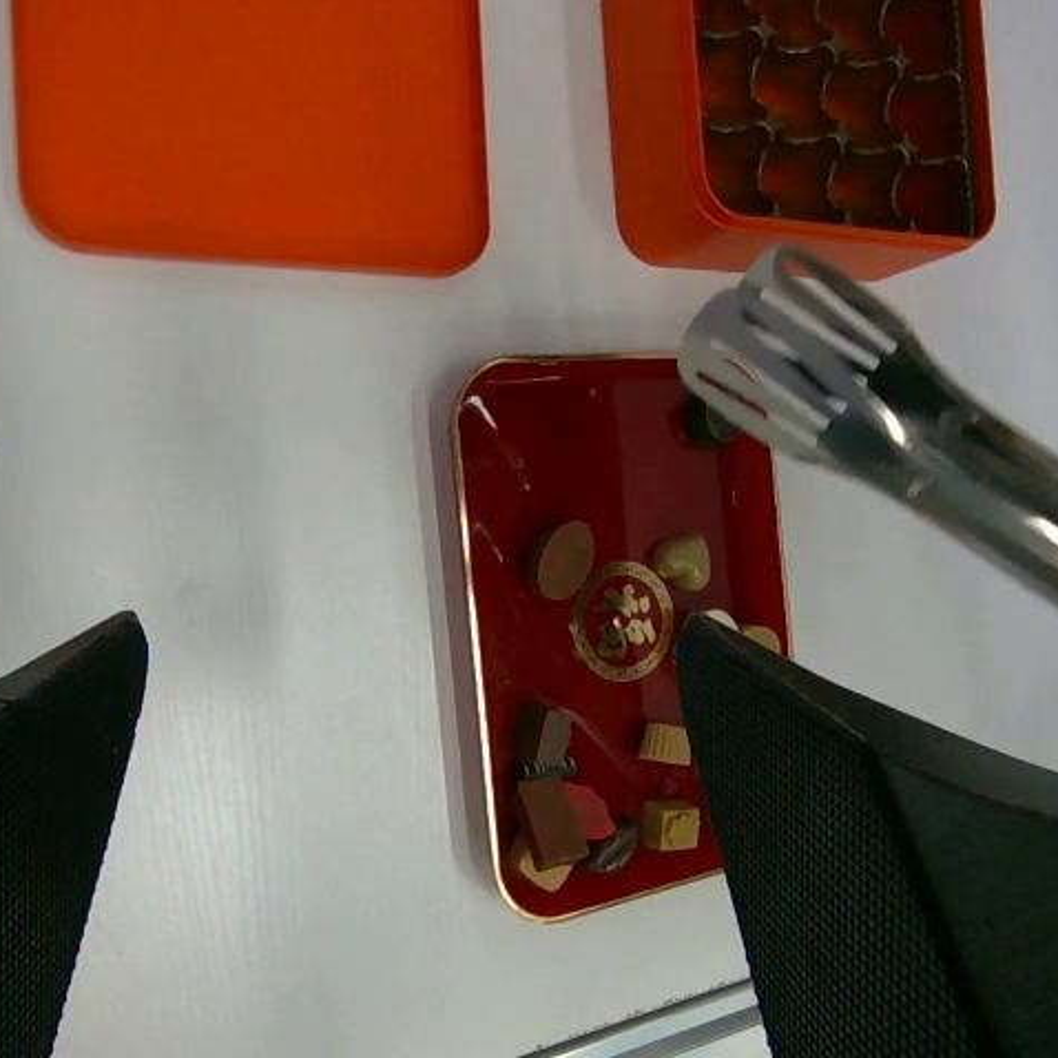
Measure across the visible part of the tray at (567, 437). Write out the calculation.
Actual span ≈ 23.9 cm
Edges: (603, 358), (654, 889)
Span in the image = √((654 - 603)² + (889 - 358)²) = 533 px
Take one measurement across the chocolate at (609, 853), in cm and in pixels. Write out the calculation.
Actual span ≈ 2.7 cm
Edges: (593, 871), (636, 827)
Span in the image = √((636 - 593)² + (871 - 827)²) = 62 px
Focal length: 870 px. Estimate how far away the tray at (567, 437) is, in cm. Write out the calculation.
Distance = focal length · actual span / span in the image = 870 · 23.9 / 533 = 39.0 cm
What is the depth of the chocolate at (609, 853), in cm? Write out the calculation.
Distance = focal length · actual span / span in the image = 870 · 2.7 / 62 = 37.9 cm
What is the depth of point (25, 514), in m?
0.310
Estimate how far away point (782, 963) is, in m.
0.108
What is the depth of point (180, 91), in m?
0.333
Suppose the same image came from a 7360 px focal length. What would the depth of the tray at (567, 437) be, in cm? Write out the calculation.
Distance = focal length · actual span / span in the image = 7360 · 23.9 / 533 = 330.0 cm
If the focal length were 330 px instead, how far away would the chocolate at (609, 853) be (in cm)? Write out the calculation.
Distance = focal length · actual span / span in the image = 330 · 2.7 / 62 = 14.4 cm
